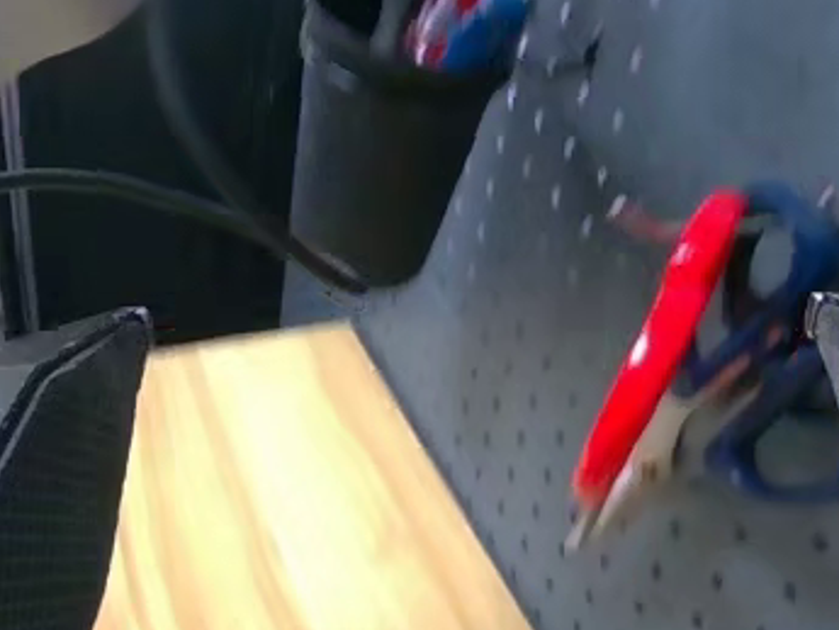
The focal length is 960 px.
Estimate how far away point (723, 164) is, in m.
0.300
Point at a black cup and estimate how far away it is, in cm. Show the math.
Location: (390, 130)
Endpoints: (303, 96), (461, 167)
Apparent size = sqrt((461 - 303)^2 + (167 - 96)^2) = 173 px
True size ≈ 6.4 cm
Distance = focal length * true size / apparent size = 960 * 6.4 / 173 = 35.5 cm
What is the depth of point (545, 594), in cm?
44.2
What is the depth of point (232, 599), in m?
0.446
